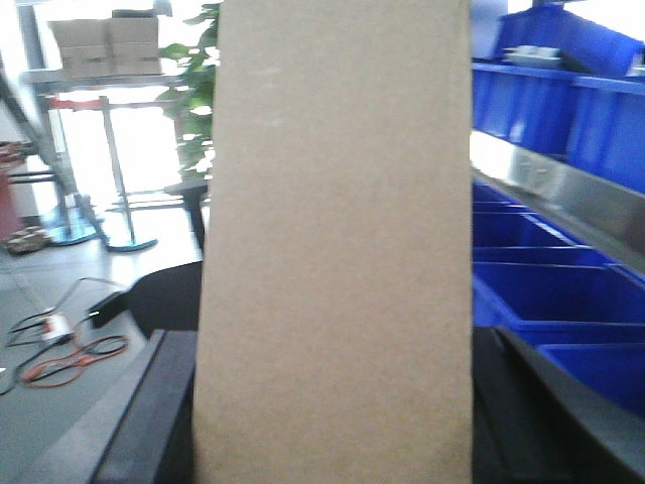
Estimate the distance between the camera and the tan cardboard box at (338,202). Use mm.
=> ~89 millimeters
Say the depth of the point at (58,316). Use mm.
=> ~2440 millimeters
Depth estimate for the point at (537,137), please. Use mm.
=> ~977 millimeters
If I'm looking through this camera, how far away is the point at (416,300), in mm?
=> ~86 millimeters
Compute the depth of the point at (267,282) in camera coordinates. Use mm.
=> ~87 millimeters
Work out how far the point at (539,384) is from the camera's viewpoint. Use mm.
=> ~84 millimeters
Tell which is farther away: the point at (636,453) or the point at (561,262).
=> the point at (561,262)
